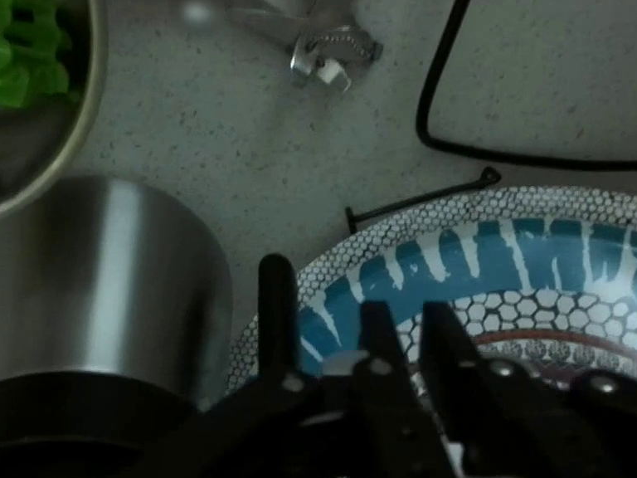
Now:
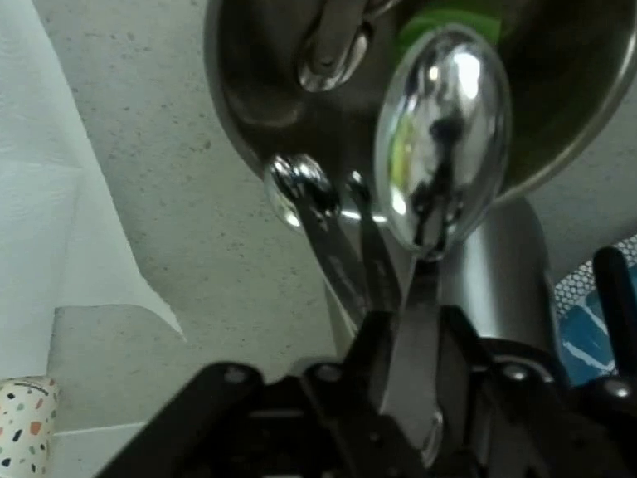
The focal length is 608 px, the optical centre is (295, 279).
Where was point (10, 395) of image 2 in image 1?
out of view
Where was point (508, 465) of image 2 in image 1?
on the gripper
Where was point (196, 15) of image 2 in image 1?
out of view
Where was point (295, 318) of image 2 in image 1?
out of view
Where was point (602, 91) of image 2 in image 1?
[88, 26]
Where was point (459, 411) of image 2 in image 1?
on the gripper
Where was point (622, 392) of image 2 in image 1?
on the gripper
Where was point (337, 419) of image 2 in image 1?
on the gripper
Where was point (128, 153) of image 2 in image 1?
out of view
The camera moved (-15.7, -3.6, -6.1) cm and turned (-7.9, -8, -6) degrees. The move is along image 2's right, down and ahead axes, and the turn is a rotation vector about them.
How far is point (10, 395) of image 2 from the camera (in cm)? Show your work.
In image 1: out of view, so can't triangulate
Estimated depth ~ 56.9 cm
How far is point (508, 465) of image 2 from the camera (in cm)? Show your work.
In image 1: it moves with the camera, so can't triangulate
Estimated depth ~ 10.6 cm
